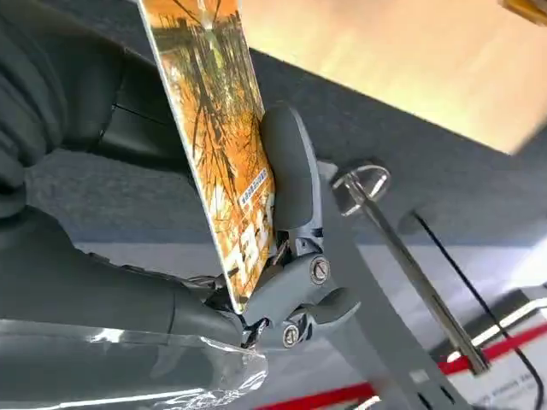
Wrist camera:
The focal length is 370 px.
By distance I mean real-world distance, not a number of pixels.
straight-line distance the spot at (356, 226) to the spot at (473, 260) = 6 feet.
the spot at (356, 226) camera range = 7 feet.
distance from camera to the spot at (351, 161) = 5 feet.
